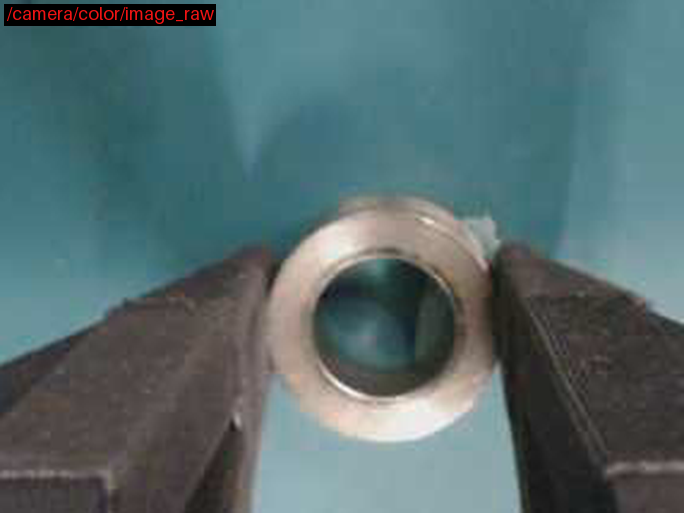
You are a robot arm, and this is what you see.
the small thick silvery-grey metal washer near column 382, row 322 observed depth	15.4 centimetres
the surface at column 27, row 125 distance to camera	14.6 centimetres
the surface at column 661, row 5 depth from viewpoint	14.2 centimetres
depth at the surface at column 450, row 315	15.8 centimetres
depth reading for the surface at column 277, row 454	15.2 centimetres
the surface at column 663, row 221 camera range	14.6 centimetres
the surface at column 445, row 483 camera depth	15.3 centimetres
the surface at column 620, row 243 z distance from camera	14.6 centimetres
